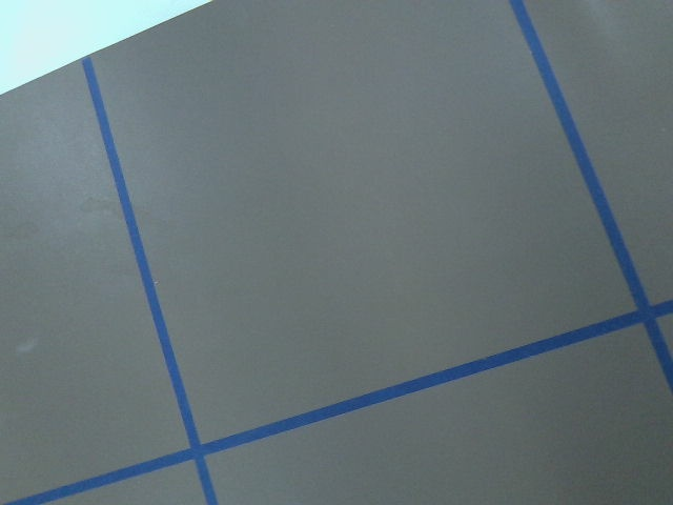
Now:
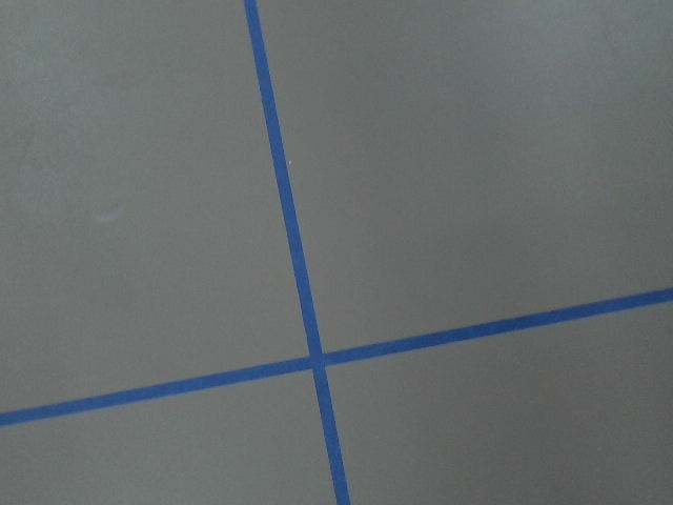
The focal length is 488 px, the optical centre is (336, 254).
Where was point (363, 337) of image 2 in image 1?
[232, 427]
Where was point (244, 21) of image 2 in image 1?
[108, 167]
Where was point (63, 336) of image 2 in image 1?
[5, 446]
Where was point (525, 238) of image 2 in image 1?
[359, 325]
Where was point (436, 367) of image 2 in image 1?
[296, 448]
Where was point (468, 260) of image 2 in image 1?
[312, 350]
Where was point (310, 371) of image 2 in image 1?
[192, 461]
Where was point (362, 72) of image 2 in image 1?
[206, 195]
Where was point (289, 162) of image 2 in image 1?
[156, 283]
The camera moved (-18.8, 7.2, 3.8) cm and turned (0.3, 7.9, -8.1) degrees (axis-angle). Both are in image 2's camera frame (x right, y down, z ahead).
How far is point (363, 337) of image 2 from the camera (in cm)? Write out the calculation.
In image 1: (232, 427)
Lens distortion: small
With the camera's turn undone = (232, 427) rotated by (-0.3, -7.9, 8.1) degrees = (134, 416)
Shift in x = 134 - 363 = -229 px
Pixels from centre = 134 - 336 = -202 px
Depth = (focal length * move right - pixels from centre * move ahead) / shift = (488 * (-18.8) - (-202) * 3.8) / (-229) = (-9174.4 - (-767.6)) / (-229) = -8406.8 / (-229) = 36.7 cm
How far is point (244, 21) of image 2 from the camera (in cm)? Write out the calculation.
In image 1: (108, 167)
Lens distortion: small
With the camera's turn undone = (108, 167) rotated by (-0.3, -7.9, 8.1) degrees = (36, 124)
Shift in x = 36 - 244 = -208 px
Pixels from centre = 36 - 336 = -300 px
Depth = (focal length * move right - pixels from centre * move ahead) / shift = (488 * (-18.8) - (-300) * 3.8) / (-208) = (-9174.4 - (-1140)) / (-208) = -8034.4 / (-208) = 38.6 cm
